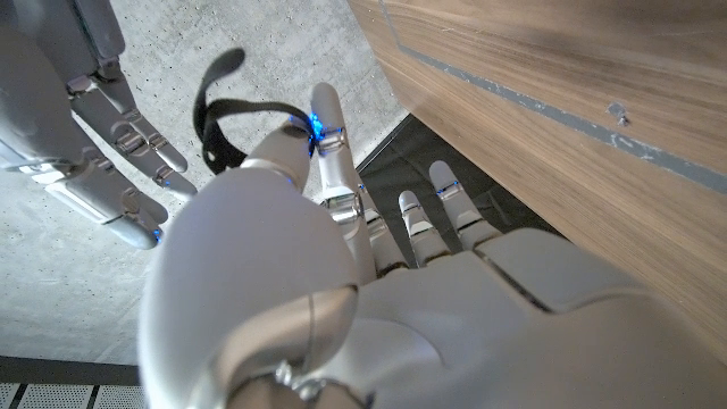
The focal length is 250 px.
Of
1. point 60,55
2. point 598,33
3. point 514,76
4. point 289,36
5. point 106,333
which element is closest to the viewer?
point 60,55

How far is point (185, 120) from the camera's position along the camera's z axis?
0.660 meters

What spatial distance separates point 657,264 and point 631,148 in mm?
156

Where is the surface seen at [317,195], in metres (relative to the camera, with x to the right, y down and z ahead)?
(-0.149, -0.051, 0.935)

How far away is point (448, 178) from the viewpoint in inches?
6.00

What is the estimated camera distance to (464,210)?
13.6cm

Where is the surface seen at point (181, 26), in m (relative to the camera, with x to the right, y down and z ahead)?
(-0.388, -0.372, 0.556)

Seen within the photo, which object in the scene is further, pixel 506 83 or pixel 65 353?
pixel 65 353

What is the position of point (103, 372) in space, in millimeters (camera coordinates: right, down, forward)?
(-1021, 596, 1019)

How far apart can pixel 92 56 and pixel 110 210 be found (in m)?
0.090

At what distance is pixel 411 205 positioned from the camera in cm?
16.5

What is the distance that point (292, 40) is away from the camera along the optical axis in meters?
0.642

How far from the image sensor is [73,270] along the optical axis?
0.776 meters

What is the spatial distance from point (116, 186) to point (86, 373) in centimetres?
132.3

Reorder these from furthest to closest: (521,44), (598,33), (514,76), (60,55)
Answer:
(514,76)
(521,44)
(598,33)
(60,55)

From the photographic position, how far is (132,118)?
0.202 m

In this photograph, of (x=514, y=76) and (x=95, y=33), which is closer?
(x=95, y=33)

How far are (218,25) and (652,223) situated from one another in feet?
2.617

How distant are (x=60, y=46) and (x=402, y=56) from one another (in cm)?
52.9

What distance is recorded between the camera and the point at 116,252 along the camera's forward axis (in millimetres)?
792

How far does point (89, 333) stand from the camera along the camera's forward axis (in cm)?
92.6

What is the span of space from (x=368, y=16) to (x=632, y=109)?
538 mm

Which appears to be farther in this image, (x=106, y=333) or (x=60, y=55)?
(x=106, y=333)
